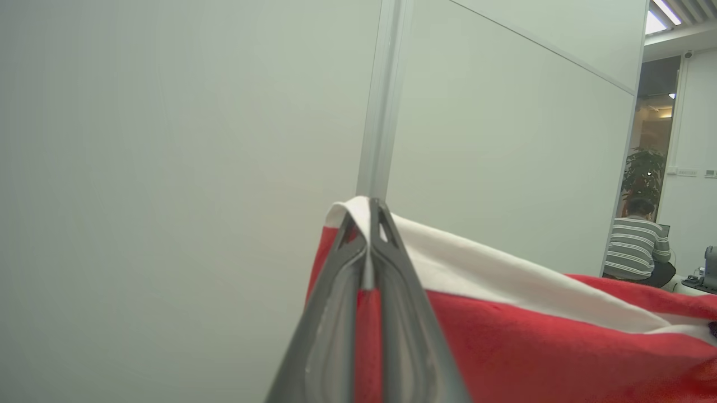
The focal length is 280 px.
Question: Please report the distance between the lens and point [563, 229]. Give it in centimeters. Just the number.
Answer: 87.9

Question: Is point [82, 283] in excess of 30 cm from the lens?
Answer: yes

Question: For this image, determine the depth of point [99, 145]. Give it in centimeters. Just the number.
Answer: 38.0

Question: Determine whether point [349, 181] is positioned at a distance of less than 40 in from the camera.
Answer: yes

